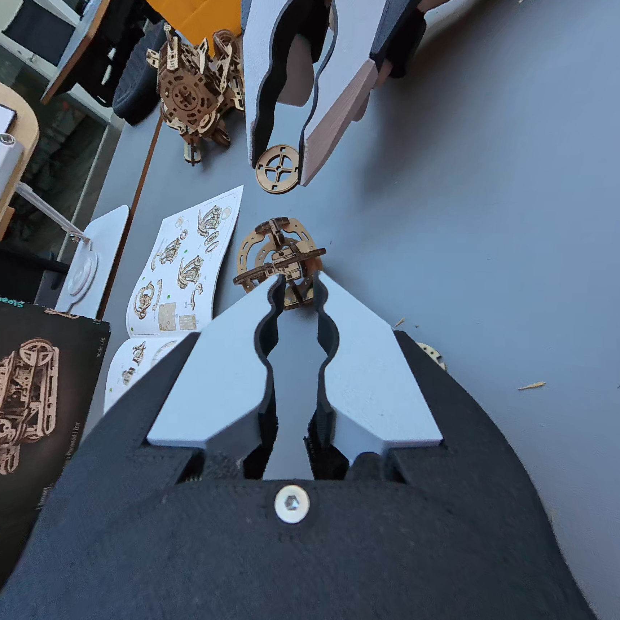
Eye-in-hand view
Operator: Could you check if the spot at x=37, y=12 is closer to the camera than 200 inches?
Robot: yes
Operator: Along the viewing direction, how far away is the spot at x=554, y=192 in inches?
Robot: 5.5
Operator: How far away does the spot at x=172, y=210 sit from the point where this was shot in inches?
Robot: 13.6
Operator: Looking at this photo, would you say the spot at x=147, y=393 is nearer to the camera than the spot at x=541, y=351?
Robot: yes
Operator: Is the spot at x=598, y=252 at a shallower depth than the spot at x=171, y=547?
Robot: no
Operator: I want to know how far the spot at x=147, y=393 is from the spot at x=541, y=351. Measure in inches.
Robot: 5.8
